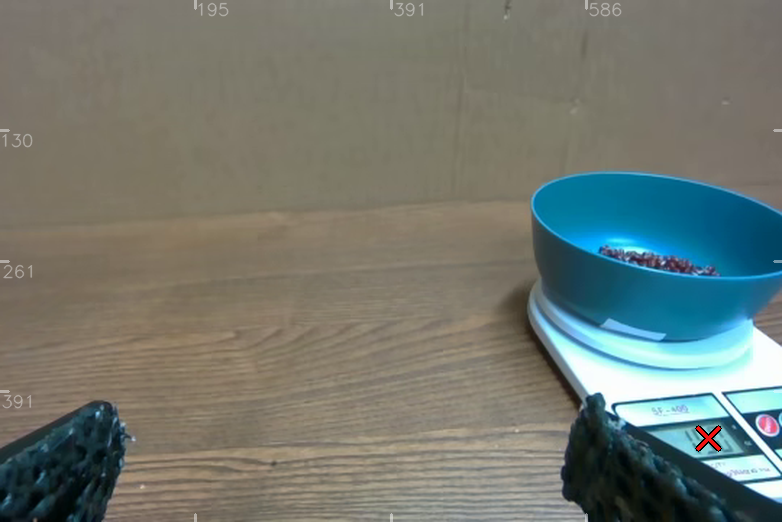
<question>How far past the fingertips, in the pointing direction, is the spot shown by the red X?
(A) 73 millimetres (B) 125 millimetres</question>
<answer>(B) 125 millimetres</answer>
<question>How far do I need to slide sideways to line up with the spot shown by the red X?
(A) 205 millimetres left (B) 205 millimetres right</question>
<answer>(B) 205 millimetres right</answer>
